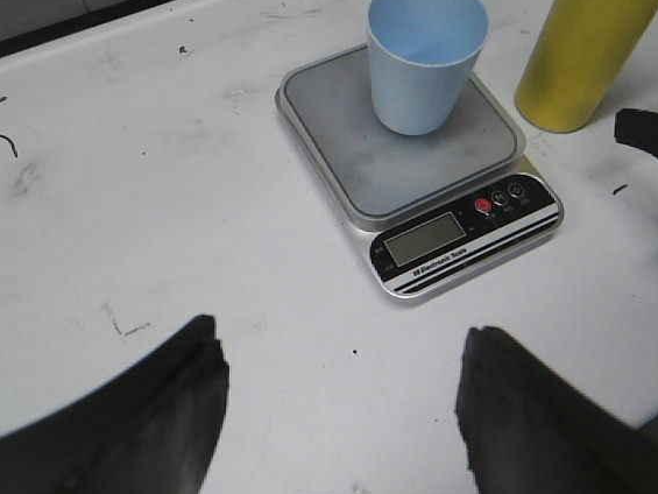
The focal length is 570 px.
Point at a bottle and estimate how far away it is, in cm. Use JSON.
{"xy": [600, 16], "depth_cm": 36.6}
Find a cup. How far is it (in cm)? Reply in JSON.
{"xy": [426, 22], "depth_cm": 38.6}
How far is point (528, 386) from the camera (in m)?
0.090
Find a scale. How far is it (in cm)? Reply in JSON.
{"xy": [441, 204], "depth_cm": 40.6}
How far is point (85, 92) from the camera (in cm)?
46.6
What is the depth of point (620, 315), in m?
0.393
